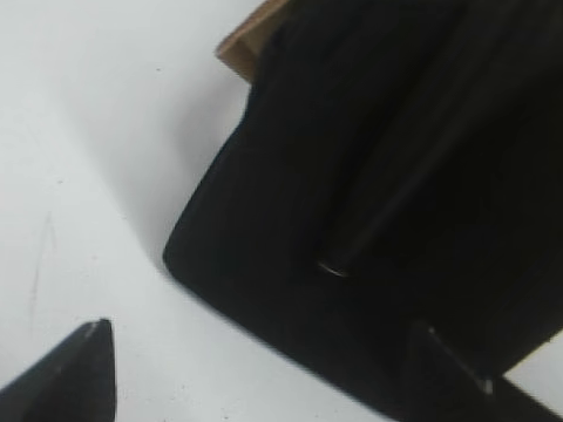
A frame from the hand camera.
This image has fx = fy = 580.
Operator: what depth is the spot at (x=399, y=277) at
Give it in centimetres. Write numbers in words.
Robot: Twenty-two centimetres
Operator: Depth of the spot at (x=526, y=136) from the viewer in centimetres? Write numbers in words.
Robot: Seventeen centimetres
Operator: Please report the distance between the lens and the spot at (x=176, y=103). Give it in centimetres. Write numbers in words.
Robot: Thirty-four centimetres
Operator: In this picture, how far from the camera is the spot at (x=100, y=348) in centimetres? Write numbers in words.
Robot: Eleven centimetres
